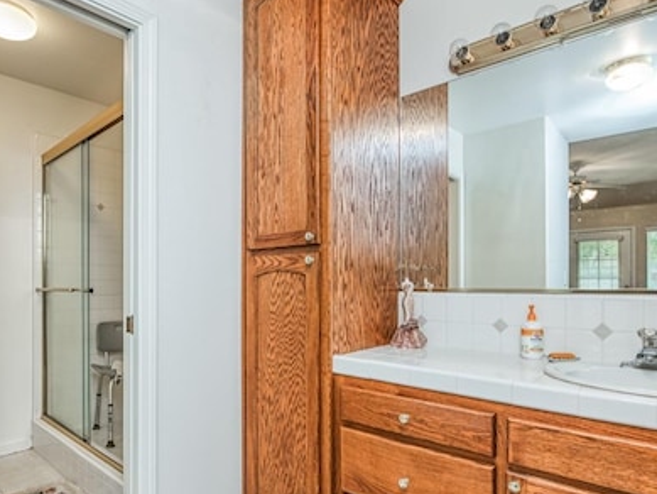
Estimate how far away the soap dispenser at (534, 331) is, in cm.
155.4
